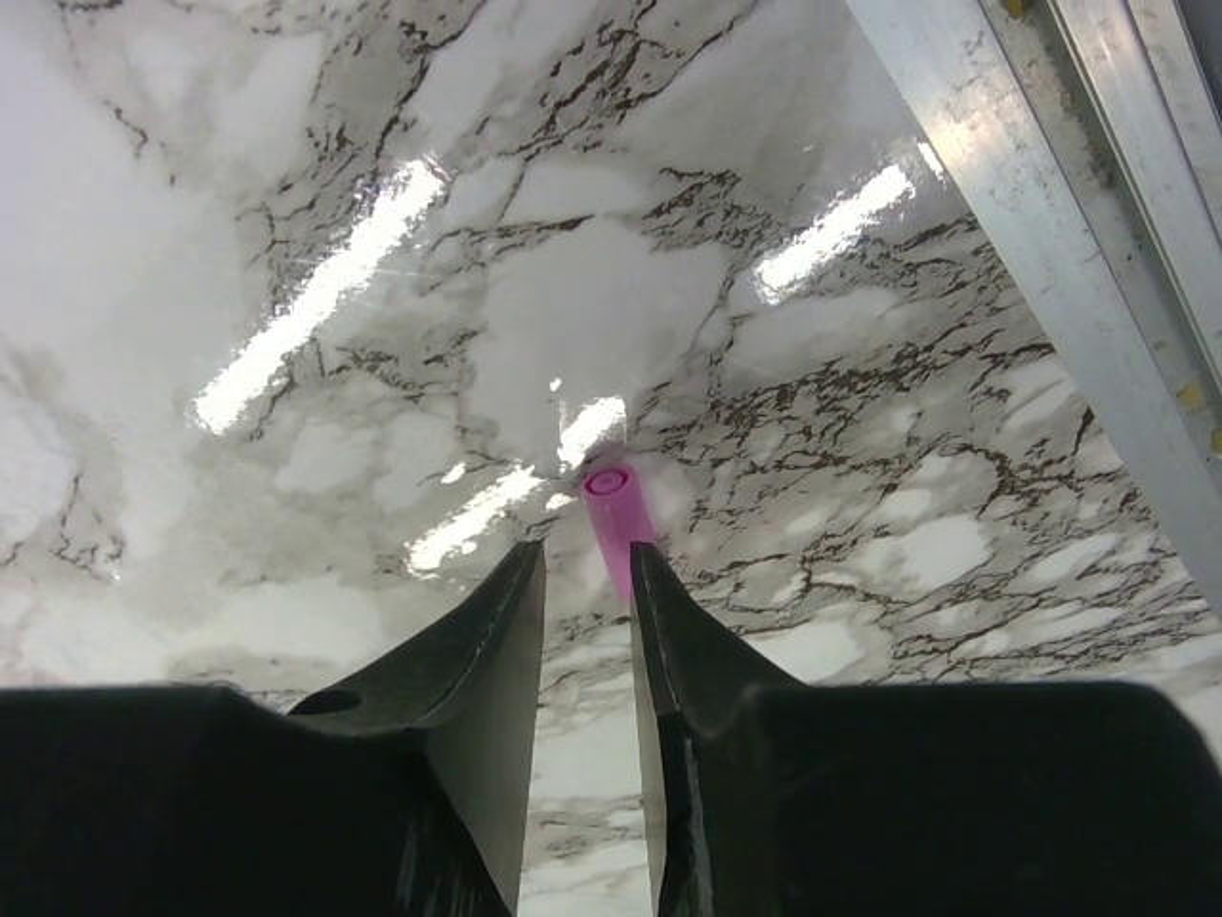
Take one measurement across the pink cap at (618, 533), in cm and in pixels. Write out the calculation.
True size ≈ 1.2 cm
Opposite edges: (597, 540), (650, 523)
Size in pixels = √((650 - 597)² + (540 - 523)²) = 56 px
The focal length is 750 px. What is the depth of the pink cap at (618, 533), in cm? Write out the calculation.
Distance from the camera = focal length × true size / size in pixels = 750 × 1.2 / 56 = 16.1 cm
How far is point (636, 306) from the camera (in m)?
0.140
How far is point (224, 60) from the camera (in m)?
0.116
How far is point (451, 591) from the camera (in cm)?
18.0
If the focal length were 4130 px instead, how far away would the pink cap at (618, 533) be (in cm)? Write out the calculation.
Distance from the camera = focal length × true size / size in pixels = 4130 × 1.2 / 56 = 88.5 cm
